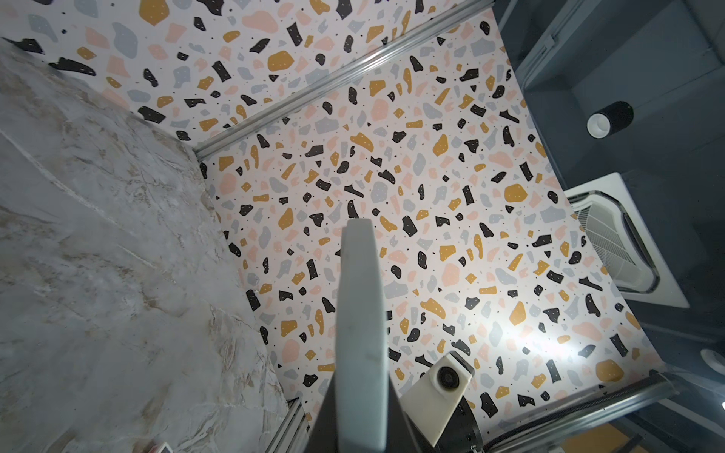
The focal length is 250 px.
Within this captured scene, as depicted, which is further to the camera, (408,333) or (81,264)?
(408,333)

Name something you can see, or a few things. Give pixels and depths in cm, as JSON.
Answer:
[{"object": "cased phone", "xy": [361, 314], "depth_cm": 6.2}]

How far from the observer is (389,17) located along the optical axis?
64.9 cm

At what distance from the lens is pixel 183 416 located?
383mm

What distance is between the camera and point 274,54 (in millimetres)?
600

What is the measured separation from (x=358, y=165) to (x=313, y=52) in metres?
0.287

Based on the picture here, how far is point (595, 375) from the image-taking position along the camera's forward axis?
67.4cm

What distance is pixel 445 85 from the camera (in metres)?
0.748

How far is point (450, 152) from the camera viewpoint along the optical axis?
75.2 centimetres

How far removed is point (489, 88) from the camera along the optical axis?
745mm

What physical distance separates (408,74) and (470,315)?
678 mm

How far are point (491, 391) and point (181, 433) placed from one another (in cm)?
71.0

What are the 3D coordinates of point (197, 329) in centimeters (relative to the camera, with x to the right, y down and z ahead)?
(-29.9, 15.7, 47.4)

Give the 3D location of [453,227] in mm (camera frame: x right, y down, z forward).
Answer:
(280, -32, 744)

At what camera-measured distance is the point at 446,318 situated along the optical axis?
28.44 inches

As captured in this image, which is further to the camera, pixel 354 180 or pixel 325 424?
pixel 354 180

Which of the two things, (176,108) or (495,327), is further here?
(495,327)

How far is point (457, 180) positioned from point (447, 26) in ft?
1.345
